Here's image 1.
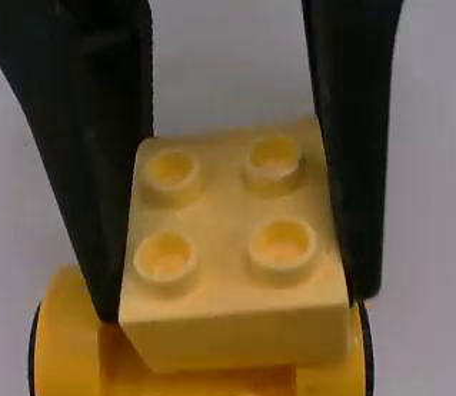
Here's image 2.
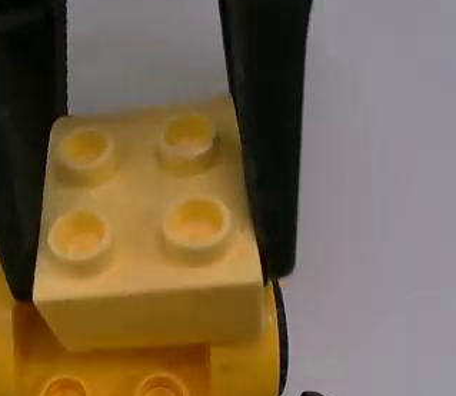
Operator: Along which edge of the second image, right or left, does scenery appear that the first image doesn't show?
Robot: right
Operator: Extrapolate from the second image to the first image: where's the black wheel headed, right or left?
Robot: right
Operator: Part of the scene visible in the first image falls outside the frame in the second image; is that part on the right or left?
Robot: left
